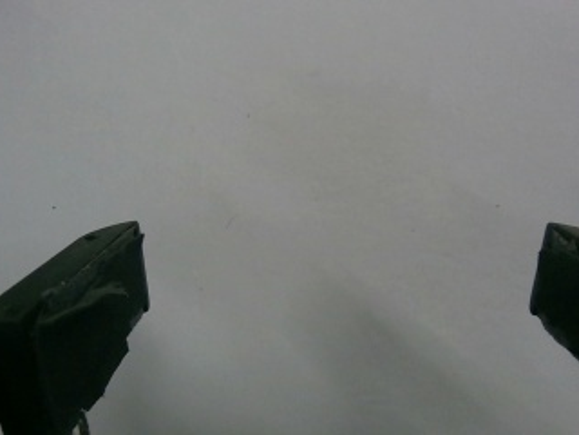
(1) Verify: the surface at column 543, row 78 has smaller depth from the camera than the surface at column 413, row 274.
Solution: Nope
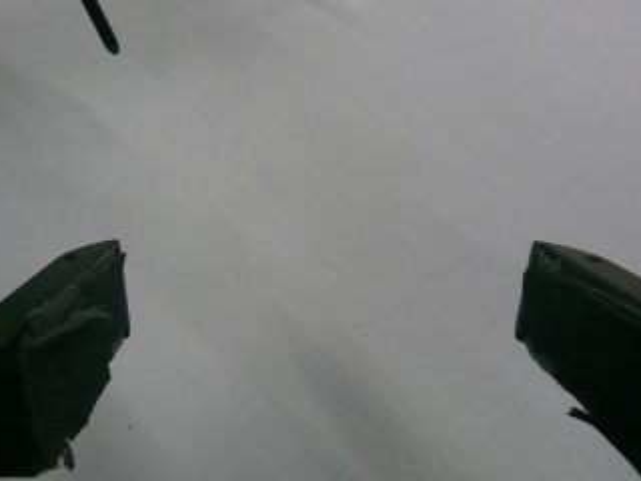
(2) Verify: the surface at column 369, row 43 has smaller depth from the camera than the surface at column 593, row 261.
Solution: Nope
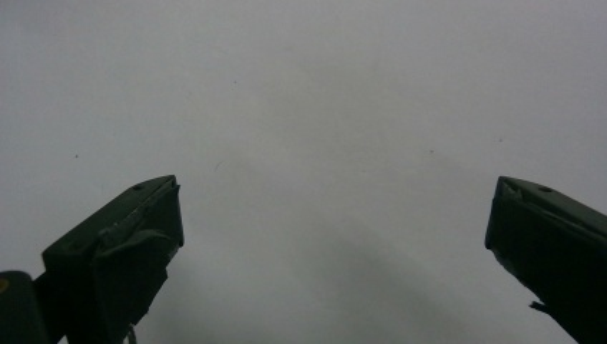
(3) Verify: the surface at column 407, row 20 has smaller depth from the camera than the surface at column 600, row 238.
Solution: Nope
